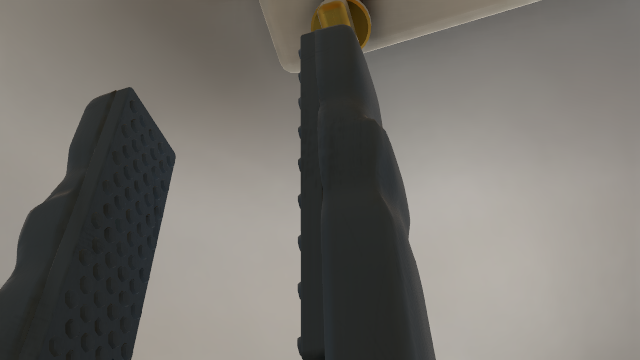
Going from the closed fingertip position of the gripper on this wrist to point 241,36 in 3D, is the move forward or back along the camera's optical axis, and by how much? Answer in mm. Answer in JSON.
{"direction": "forward", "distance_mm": 198}

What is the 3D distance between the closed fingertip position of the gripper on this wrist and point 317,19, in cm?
9.4

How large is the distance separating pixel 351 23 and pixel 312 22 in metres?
0.018

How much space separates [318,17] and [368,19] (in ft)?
0.072

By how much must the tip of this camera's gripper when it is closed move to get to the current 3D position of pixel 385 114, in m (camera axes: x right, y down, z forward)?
(0.038, -0.014, 0.208)

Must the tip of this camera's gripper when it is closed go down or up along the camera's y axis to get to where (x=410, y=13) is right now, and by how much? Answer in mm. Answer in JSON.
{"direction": "up", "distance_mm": 41}

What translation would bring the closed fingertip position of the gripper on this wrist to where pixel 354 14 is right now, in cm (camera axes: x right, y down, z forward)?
(1.4, -3.7, 8.6)

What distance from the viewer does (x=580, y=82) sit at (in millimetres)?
327

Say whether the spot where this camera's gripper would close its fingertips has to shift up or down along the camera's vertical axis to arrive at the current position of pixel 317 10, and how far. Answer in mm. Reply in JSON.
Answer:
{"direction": "up", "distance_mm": 38}

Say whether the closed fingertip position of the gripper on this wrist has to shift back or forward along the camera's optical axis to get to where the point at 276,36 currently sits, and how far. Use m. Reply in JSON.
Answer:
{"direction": "forward", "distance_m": 0.108}

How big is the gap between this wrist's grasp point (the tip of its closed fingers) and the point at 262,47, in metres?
0.208

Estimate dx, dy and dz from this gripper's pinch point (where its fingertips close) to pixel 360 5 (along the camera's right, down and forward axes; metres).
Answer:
(0.016, -0.040, 0.085)

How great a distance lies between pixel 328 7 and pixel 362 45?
0.081 ft

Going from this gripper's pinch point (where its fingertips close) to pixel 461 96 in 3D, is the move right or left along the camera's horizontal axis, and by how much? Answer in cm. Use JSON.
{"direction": "right", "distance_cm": 7.9}

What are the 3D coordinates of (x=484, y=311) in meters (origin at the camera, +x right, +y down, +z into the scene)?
(0.104, 0.083, 0.386)

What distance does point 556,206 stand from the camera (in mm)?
355

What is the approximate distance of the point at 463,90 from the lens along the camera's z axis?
33.4 cm

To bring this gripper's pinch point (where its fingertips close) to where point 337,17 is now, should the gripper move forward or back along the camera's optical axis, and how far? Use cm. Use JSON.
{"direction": "forward", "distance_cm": 7.1}

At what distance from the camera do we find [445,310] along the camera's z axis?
1.273 ft

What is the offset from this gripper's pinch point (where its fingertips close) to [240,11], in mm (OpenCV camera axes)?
(-41, -67, 193)
